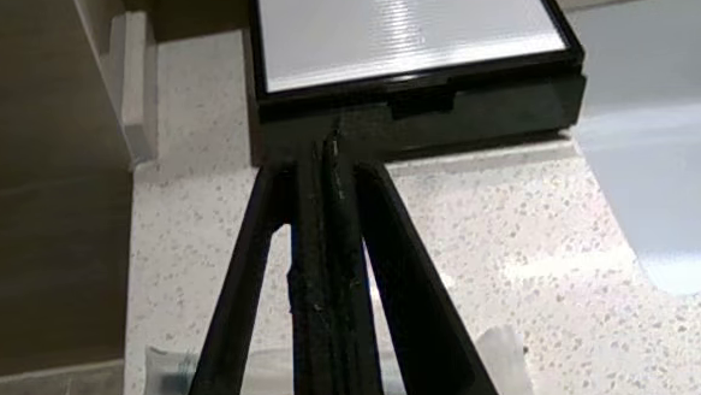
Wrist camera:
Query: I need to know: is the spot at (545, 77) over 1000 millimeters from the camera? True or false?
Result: false
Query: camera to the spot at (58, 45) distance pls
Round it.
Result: Depth: 49 centimeters.
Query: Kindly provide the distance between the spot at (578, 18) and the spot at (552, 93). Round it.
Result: About 19 centimeters apart.
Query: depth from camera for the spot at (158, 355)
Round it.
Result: 45 centimeters or so.
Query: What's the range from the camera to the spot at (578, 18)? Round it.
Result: 70 centimeters or so.
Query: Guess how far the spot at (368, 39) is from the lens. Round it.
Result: I'd say 56 centimeters.
